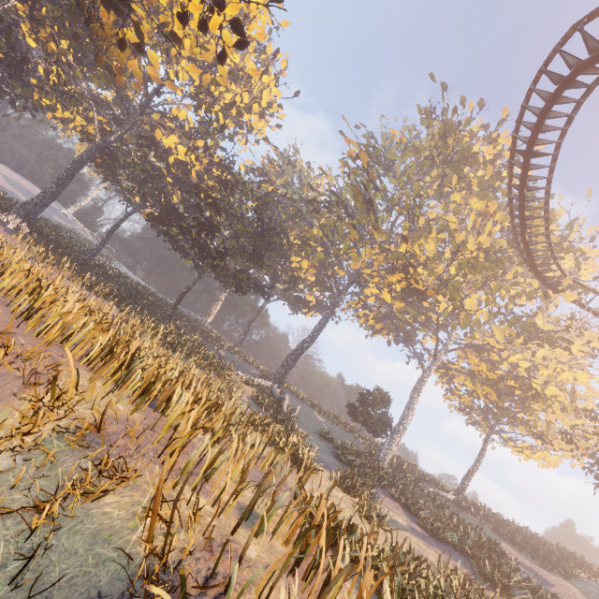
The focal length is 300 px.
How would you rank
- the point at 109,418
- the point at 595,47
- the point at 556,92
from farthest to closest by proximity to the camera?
the point at 556,92
the point at 595,47
the point at 109,418

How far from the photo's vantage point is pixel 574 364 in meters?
31.1

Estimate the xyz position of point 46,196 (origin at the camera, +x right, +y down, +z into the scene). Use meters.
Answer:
(-25.50, -10.42, 30.17)

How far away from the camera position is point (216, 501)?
5500mm

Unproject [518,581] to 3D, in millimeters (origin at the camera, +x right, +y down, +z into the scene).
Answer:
(12401, 15944, 16922)

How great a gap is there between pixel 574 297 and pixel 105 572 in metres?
30.6

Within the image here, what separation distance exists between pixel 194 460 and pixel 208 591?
2.52 metres

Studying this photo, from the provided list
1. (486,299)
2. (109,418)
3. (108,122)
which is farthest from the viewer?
(108,122)

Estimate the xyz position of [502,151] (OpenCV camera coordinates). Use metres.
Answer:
(22.79, -16.69, 33.69)

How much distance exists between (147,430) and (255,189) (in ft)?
100

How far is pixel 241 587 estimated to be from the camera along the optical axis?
405 centimetres

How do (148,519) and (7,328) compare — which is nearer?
(148,519)

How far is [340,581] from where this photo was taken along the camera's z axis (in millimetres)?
4801

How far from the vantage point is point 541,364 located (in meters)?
32.0

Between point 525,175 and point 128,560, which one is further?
point 525,175

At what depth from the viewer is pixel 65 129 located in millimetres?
52531

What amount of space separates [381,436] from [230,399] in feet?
60.4

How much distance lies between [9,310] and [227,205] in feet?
100.0

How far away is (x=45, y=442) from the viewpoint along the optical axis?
507 centimetres

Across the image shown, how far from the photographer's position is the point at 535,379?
30422 mm

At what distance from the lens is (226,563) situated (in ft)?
14.1

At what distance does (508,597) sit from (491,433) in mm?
21739

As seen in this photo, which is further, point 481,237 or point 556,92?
point 481,237
